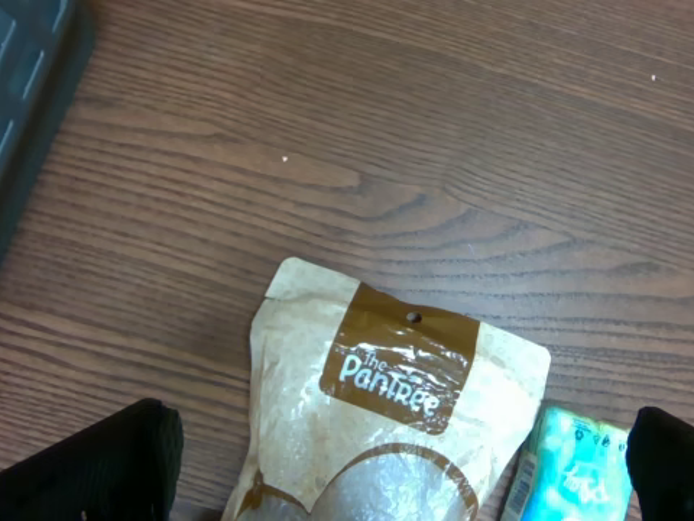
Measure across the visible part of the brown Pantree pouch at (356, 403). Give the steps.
True size ≈ 14.2 cm
Edge pixels: (251, 388), (530, 430)
Size in pixels = √((530 - 251)² + (430 - 388)²) = 282 px
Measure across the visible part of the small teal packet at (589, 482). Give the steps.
True size ≈ 5.5 cm
Edge pixels: (519, 461), (629, 494)
Size in pixels = √((629 - 519)² + (494 - 461)²) = 115 px
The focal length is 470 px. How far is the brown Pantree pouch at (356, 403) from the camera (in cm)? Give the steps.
Depth = focal length · true size / size in pixels = 470 · 14.2 / 282 = 23.7 cm
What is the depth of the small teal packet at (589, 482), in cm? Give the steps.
Depth = focal length · true size / size in pixels = 470 · 5.5 / 115 = 22.5 cm
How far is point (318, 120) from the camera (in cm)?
27.5
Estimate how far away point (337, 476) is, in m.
0.217
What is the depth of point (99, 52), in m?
0.269
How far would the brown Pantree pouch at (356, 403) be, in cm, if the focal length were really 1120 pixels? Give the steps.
Depth = focal length · true size / size in pixels = 1120 · 14.2 / 282 = 56.4 cm
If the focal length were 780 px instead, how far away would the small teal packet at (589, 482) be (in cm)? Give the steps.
Depth = focal length · true size / size in pixels = 780 · 5.5 / 115 = 37.3 cm
